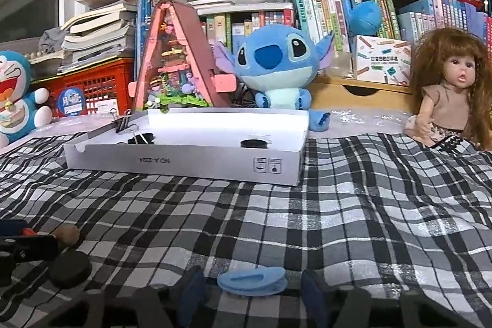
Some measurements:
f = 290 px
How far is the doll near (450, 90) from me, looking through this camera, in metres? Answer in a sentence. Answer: Measured from the camera, the doll near (450, 90) is 0.405 m away.
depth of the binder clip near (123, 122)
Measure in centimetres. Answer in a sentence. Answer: The z-distance from the camera to the binder clip near (123, 122) is 43.6 cm.
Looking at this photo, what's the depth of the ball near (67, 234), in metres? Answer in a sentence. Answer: The distance from the camera to the ball near (67, 234) is 0.191 m.
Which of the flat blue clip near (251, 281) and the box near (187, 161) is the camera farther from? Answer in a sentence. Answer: Out of the flat blue clip near (251, 281) and the box near (187, 161), the one further from the camera is the box.
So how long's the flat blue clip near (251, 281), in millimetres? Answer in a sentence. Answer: The span of the flat blue clip near (251, 281) along its longest direction is 41 mm.
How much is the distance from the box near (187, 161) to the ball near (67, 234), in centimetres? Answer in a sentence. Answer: The segment joining the box near (187, 161) and the ball near (67, 234) has a length of 14.1 cm.
